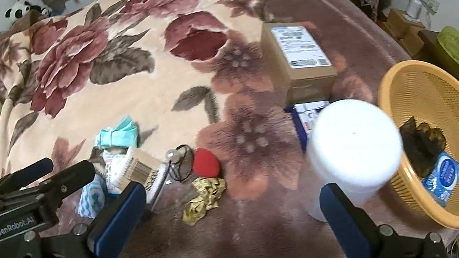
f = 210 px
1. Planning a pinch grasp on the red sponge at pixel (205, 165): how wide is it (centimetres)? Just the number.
4.5
